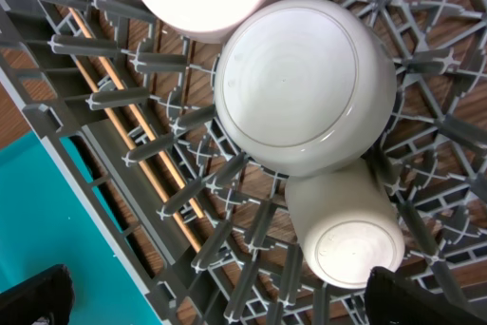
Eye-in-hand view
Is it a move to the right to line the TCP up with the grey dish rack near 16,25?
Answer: No.
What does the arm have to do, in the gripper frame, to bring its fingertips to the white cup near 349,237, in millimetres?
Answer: Right by 75 mm, down by 36 mm and forward by 71 mm.
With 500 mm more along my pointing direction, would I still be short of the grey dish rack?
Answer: No.
